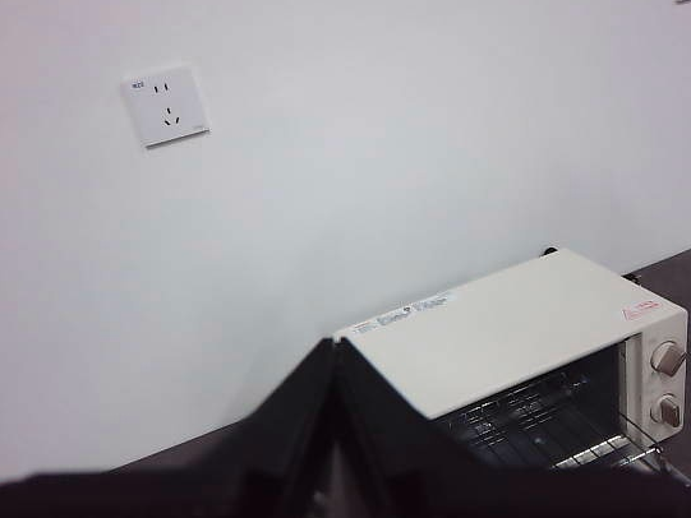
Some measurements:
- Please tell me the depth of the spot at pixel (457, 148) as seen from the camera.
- About 90.7cm.
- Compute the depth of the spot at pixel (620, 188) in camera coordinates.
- About 104.2cm.
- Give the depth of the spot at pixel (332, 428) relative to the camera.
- About 11.4cm.
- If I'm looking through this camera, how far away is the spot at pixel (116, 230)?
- About 78.6cm.
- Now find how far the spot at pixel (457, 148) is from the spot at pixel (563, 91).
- About 20.0cm.
